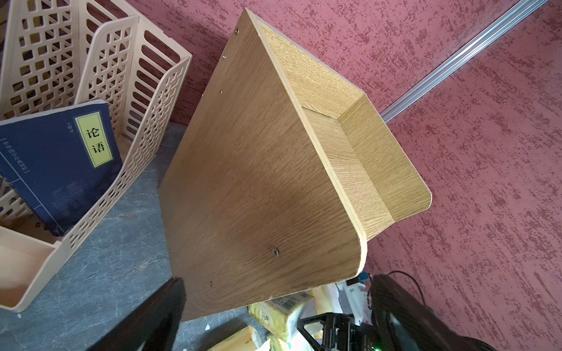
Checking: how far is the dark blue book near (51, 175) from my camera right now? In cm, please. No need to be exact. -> 28
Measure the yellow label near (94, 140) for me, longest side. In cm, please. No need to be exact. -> 9
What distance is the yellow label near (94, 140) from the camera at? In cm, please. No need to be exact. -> 31
